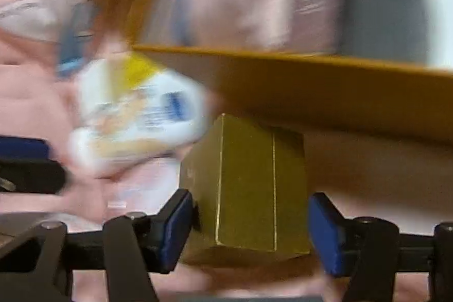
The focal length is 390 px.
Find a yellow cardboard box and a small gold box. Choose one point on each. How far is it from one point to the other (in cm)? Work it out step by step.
Yellow cardboard box: at (438, 93), depth ≈ 11.5 cm
Small gold box: at (246, 190), depth ≈ 13.2 cm
Offset in the image plane ≈ 7.1 cm
Depth offset = 13.2 - 11.5 = 1.7 cm
Straight-line distance = √(offset in the image plane² + depth offset²) = √(7.1² + 1.7²) = 7.3 cm
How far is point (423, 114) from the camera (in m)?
0.147
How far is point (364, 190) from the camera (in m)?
0.200
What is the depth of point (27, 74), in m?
0.285
